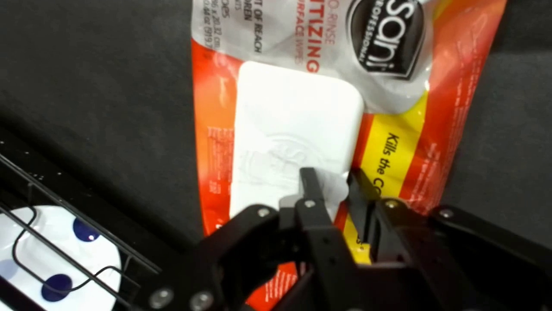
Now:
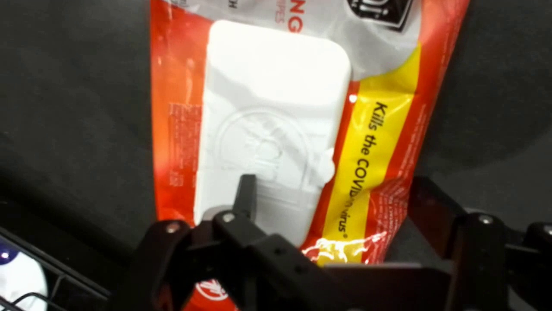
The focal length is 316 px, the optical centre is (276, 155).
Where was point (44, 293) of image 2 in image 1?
[118, 267]
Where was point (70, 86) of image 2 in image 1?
[132, 105]
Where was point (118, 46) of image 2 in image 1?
[166, 74]
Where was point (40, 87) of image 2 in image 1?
[110, 105]
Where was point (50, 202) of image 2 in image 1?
[122, 194]
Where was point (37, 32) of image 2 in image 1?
[106, 62]
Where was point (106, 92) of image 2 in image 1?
[159, 110]
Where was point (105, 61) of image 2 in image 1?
[157, 86]
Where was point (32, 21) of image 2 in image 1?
[102, 54]
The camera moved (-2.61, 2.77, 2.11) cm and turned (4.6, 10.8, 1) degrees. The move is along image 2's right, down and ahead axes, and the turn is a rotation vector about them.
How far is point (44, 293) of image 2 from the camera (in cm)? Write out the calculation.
Same point in image 1: (118, 267)
Lens distortion: small
Corrected for the turn = (118, 267) rotated by (-4.6, -10.8, -1) degrees = (30, 317)
Shift in y = 317 − 293 = 24 px
Pixels from centre = 317 − 155 = 162 px
Depth = (focal length × move down − pixels from centre × move ahead) / shift = (316 × 2.77 − 162 × 2.11) / 24 = (875.32 − 341.82) / 24 = 533.5 / 24 = 22.2 cm
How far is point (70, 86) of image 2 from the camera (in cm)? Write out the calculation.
Same point in image 1: (132, 105)
Lens distortion: small
Corrected for the turn = (132, 105) rotated by (-4.6, -10.8, -1) degrees = (53, 130)
Shift in y = 130 − 86 = 44 px
Pixels from centre = 130 − 155 = -25 px
Depth = (focal length × move down − pixels from centre × move ahead) / shift = (316 × 2.77 − (-25) × 2.11) / 44 = (875.32 − (-52.75)) / 44 = 928.07 / 44 = 21.1 cm
